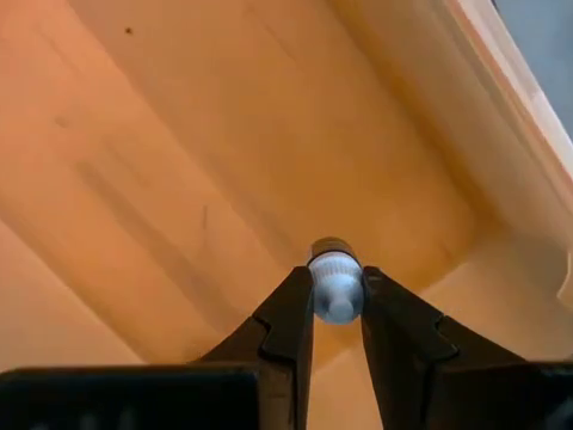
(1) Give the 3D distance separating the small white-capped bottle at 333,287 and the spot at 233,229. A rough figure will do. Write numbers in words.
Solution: eighty-five millimetres
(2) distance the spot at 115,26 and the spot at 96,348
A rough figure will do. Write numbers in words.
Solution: one hundred forty-six millimetres
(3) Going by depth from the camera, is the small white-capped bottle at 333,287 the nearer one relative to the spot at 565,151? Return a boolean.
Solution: true
